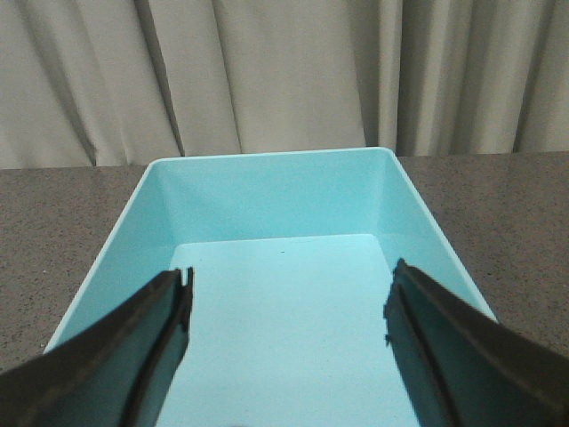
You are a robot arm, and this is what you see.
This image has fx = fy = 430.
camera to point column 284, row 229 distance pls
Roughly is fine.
47 cm

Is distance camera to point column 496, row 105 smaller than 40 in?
yes

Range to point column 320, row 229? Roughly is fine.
47 cm

